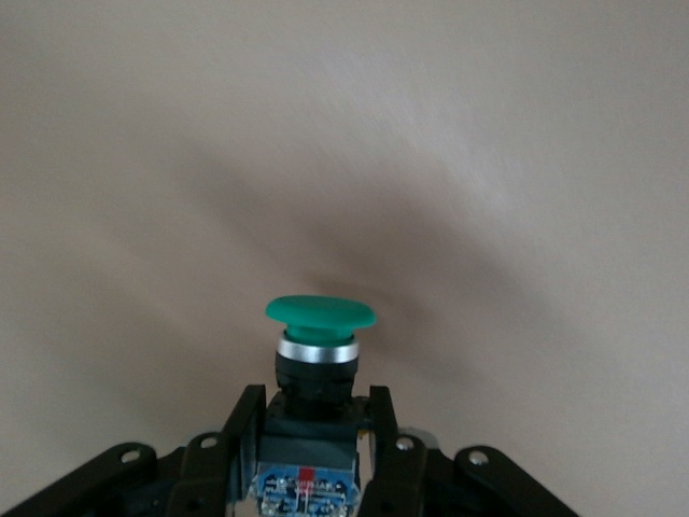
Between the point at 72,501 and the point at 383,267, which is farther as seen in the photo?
the point at 383,267

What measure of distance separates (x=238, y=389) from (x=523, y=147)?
0.636ft

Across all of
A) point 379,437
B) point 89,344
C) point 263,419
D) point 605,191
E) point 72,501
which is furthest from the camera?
point 89,344

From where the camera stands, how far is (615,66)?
182 millimetres

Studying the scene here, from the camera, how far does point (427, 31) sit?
0.614 ft

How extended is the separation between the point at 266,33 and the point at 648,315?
228 millimetres

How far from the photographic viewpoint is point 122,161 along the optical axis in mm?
213

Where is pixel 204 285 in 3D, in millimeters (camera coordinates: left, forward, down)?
(76, 222, 14)

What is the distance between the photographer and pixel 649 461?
0.217 meters

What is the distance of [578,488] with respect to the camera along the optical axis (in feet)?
0.734

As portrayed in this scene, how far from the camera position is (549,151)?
192 millimetres

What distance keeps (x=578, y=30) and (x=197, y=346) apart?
242 millimetres

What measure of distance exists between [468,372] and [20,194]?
0.257m

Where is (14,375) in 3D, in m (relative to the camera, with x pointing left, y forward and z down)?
(0.198, 0.246, 0.069)

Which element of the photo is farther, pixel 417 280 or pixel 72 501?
pixel 417 280

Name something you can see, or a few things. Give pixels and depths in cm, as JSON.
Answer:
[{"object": "button", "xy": [318, 323], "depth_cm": 13.9}]

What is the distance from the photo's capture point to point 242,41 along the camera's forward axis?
0.643 feet

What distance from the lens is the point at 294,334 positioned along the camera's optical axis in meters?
0.144
